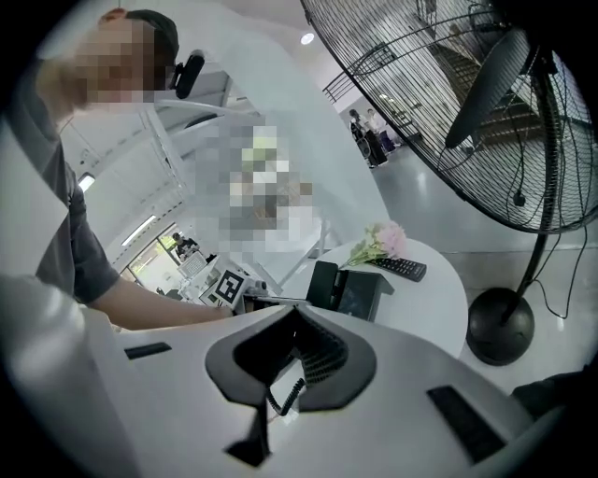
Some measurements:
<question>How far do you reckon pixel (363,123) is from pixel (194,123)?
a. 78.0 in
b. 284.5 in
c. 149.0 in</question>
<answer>c</answer>
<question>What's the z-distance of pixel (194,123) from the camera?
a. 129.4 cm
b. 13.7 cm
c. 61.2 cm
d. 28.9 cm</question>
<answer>c</answer>
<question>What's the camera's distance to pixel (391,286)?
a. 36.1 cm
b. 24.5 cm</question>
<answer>b</answer>
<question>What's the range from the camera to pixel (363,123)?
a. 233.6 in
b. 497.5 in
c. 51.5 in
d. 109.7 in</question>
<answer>d</answer>
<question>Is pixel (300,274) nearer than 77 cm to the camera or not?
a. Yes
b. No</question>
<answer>a</answer>
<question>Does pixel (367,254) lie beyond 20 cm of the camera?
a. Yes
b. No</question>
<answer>a</answer>
